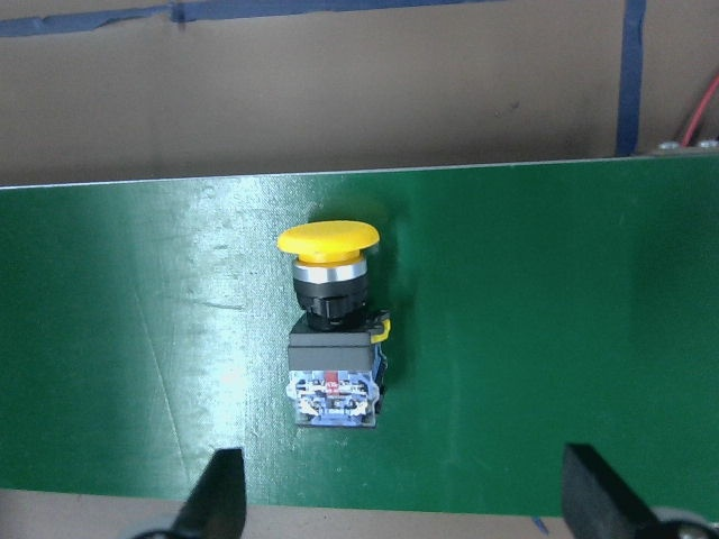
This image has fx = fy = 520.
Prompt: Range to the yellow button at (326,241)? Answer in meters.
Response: 0.192 m

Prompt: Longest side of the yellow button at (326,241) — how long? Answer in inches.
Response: 1.5 in

